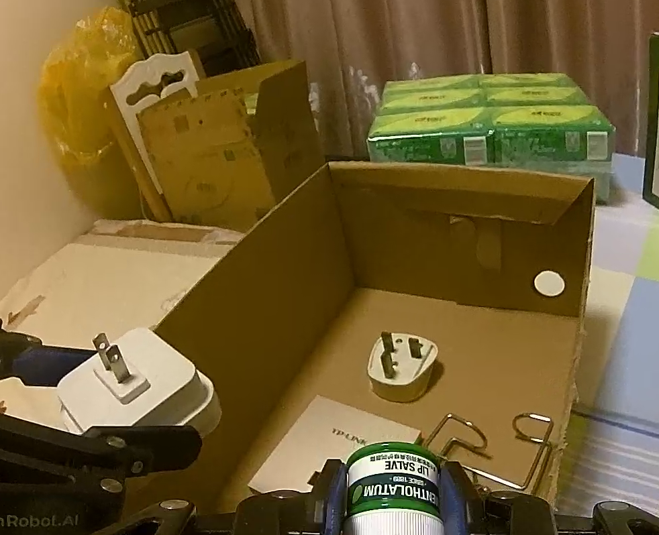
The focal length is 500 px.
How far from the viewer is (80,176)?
1507 millimetres

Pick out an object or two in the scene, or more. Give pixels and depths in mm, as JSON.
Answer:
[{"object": "lip salve jar", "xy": [392, 503], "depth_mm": 111}]

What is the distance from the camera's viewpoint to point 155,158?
4.322 feet

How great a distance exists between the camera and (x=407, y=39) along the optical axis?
1.506 metres

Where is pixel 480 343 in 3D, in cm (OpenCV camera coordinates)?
(11.7, 5.8, 37.5)

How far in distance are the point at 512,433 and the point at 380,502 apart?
22.1 cm

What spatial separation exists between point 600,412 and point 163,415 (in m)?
0.278

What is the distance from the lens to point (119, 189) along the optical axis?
1.526m

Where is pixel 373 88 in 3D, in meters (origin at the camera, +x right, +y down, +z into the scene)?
(0.139, -0.636, 1.694)

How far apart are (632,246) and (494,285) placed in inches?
6.92

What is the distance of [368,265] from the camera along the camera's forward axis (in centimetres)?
44.6

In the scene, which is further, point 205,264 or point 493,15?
point 493,15

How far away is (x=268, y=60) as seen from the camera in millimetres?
1865

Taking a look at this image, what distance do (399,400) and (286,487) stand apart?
0.102 metres

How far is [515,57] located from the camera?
1.282 m

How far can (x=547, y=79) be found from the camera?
61.2 centimetres

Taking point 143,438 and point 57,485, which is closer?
point 57,485

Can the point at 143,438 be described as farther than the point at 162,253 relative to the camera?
No
